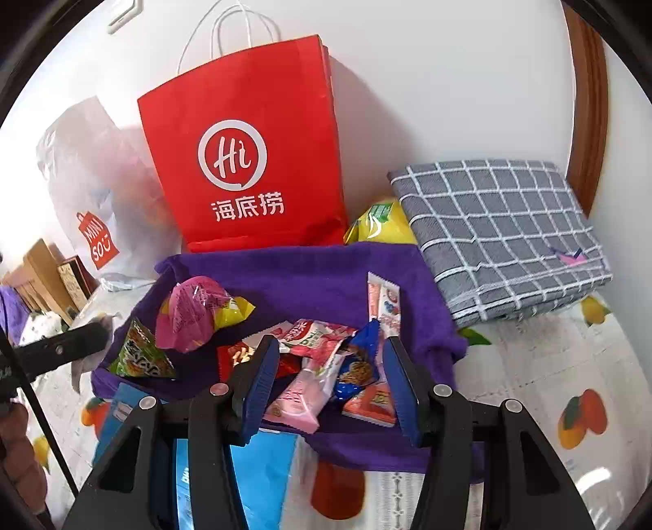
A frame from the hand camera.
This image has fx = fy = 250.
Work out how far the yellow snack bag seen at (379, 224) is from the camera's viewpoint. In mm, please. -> 295 millimetres
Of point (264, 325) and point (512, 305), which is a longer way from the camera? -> point (264, 325)
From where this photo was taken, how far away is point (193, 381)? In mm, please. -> 197 millimetres
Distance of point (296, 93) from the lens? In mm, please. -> 193 millimetres
